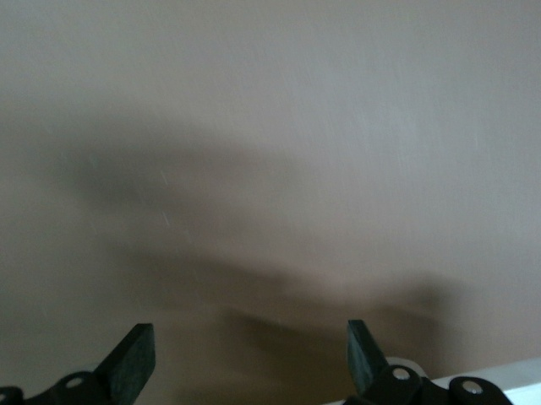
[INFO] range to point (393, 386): 9.9 centimeters
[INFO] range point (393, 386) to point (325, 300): 9.7 centimeters
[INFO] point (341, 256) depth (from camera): 18.9 centimeters
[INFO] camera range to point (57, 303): 18.8 centimeters
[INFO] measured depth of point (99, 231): 17.9 centimeters
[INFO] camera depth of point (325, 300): 19.5 centimeters
